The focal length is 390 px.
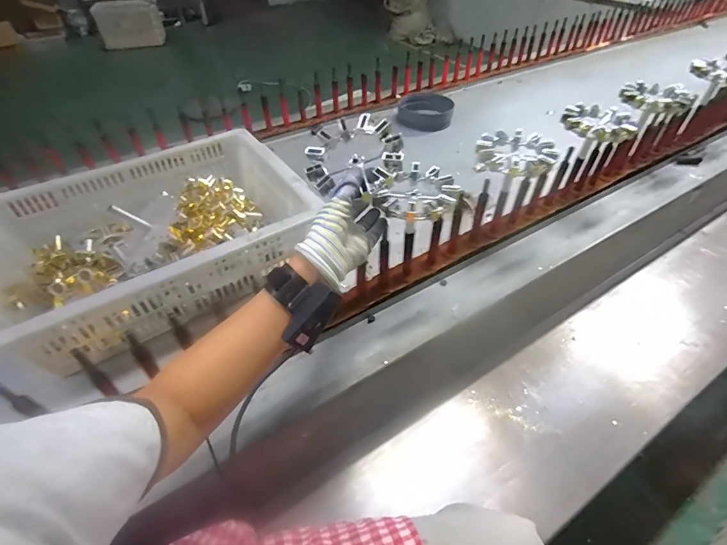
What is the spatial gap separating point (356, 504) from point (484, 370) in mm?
337

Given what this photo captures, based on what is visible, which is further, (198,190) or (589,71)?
(589,71)

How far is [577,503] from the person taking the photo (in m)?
0.598

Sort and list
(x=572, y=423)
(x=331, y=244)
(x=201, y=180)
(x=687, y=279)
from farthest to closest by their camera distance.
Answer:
(x=687, y=279) > (x=201, y=180) > (x=572, y=423) > (x=331, y=244)

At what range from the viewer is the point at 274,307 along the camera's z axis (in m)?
0.406

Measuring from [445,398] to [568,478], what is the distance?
0.732 ft

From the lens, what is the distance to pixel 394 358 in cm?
58.8

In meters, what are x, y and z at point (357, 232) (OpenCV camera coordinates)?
(-0.008, -0.051, 0.498)

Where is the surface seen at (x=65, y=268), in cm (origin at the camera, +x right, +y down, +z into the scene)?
(-45.3, -0.5, 59.1)

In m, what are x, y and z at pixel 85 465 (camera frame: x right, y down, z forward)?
(-0.168, 0.117, 0.235)

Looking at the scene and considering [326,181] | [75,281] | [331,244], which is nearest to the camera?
[331,244]

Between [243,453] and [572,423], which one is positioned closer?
[243,453]

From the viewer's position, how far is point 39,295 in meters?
0.594

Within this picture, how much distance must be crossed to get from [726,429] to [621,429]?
3.205 ft

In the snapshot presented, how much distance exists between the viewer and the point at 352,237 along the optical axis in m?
0.476

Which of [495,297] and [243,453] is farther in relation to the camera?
[495,297]

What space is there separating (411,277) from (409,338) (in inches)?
4.36

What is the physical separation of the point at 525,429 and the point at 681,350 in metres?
0.394

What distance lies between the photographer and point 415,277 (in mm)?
671

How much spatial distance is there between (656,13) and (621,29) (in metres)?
0.271

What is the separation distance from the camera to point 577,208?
81.4 centimetres

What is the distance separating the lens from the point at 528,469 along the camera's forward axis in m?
0.640

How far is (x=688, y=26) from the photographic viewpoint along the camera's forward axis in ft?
5.706
